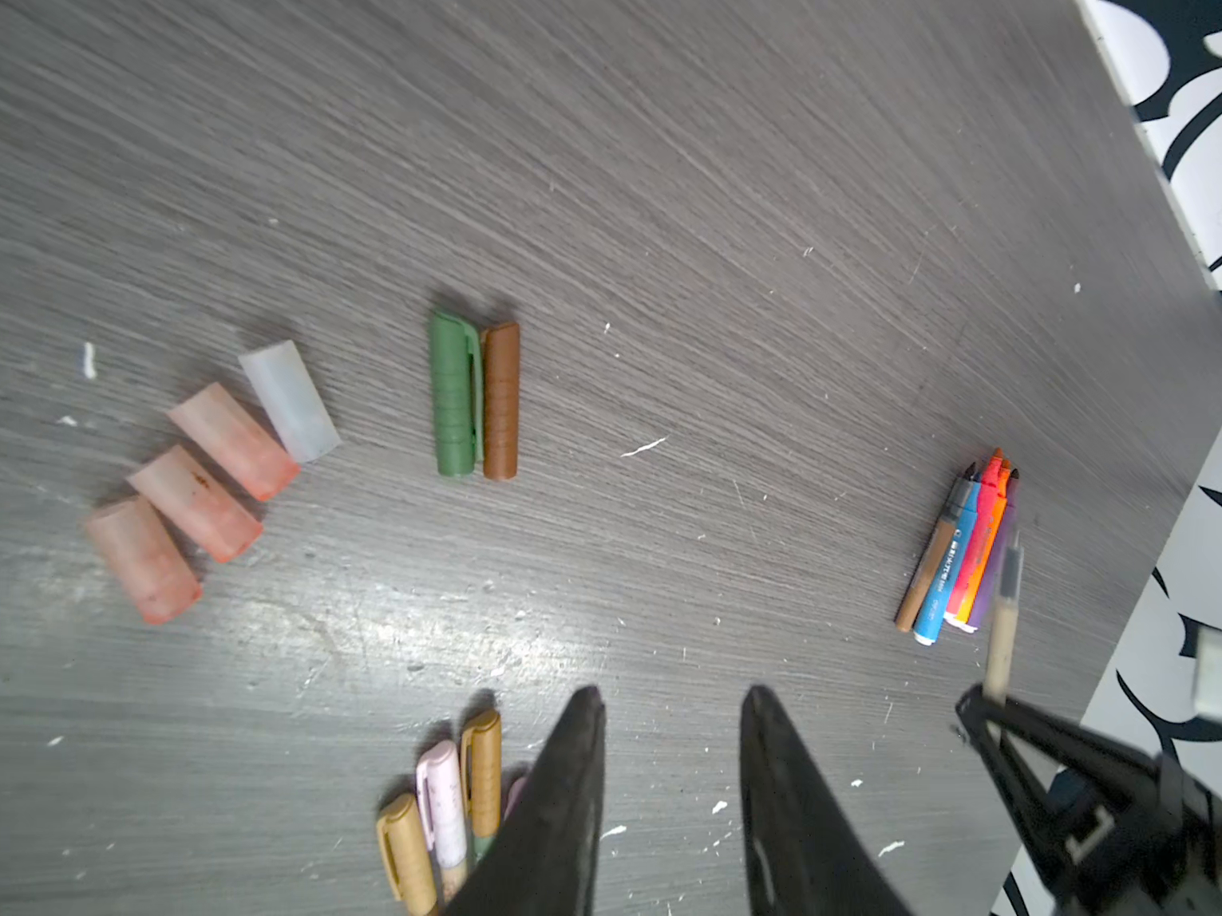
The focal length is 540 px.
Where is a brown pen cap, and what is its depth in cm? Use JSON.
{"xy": [502, 339], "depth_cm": 20.0}
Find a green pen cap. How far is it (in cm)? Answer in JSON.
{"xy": [454, 335], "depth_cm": 19.2}
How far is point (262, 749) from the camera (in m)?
0.206
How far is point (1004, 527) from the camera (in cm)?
39.7
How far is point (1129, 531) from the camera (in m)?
0.547
